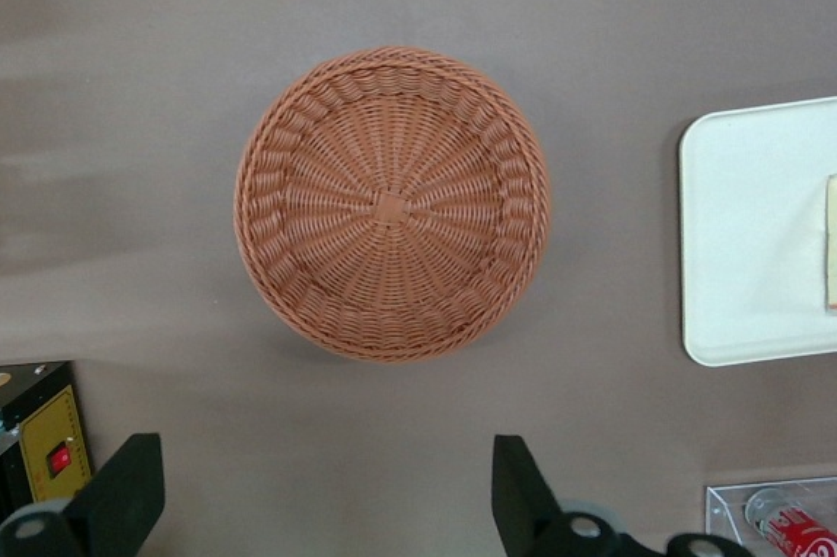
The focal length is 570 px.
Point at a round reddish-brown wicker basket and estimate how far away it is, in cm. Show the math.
Pixel: (391, 197)
Edge pixels: (235, 204), (549, 204)
Size in the image = 549 - 235 = 314 px
Actual size ≈ 28.8 cm
Distance from the camera = focal length · actual size / size in the image = 570 · 28.8 / 314 = 52.3 cm
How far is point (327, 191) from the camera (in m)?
0.563
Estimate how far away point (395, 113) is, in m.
0.544
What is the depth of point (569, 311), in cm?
59.8
